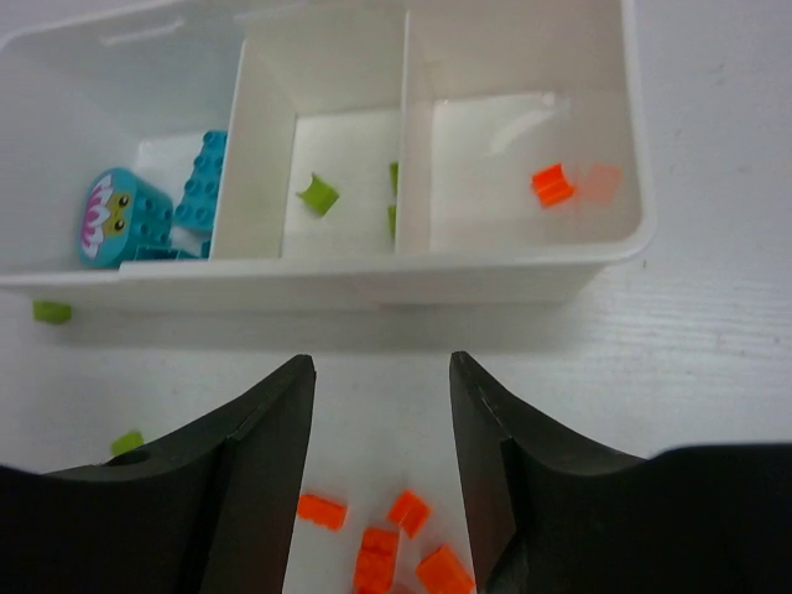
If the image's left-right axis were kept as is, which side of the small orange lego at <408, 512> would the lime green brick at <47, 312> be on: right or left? left
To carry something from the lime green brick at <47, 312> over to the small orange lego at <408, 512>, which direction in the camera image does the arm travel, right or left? right
